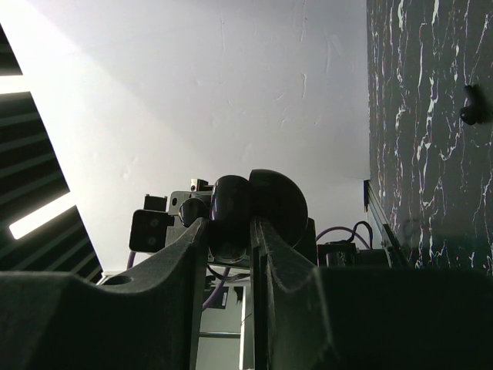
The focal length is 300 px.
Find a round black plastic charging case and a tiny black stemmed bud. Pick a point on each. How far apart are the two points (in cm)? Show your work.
Round black plastic charging case: pixel (262, 196), depth ≈ 15.5 cm
Tiny black stemmed bud: pixel (471, 108), depth ≈ 23.3 cm
Offset across the image ≈ 18.0 cm
Depth offset = 23.3 - 15.5 = 7.8 cm
Total distance = √(offset across the image² + depth offset²) = √(18.0² + 7.8²) = 19.6 cm
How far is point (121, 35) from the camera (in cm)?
76.4
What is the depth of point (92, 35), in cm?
77.7
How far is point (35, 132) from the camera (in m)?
2.038
